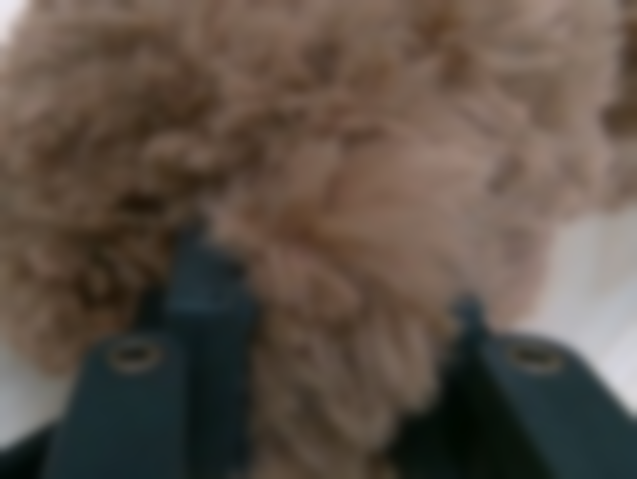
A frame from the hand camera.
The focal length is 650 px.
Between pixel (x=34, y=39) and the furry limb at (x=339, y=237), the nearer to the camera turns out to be the furry limb at (x=339, y=237).
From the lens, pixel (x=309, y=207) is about 0.085 metres away.
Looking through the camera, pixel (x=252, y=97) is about 0.090 metres away.
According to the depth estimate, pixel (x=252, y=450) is 0.085 metres from the camera.
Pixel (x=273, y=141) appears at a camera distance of 0.090 metres.
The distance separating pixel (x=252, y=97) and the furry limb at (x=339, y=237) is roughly 0.024 metres.
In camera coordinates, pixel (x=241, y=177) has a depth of 0.090 metres.
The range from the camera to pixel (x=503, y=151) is 0.094 metres.
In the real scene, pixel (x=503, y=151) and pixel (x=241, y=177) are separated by 0.037 metres, point to point.
